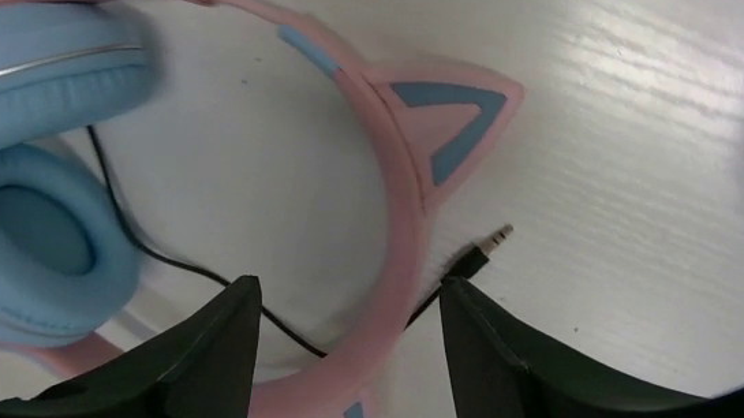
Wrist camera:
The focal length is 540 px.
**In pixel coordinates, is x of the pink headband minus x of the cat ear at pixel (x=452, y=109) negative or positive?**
negative

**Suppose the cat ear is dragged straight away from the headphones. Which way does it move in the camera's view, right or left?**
right

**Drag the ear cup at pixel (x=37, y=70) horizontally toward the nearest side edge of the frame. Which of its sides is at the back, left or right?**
right

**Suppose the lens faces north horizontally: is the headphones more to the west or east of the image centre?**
west

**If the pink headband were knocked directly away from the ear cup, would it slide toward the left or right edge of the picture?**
right

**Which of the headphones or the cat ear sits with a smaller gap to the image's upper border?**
the cat ear

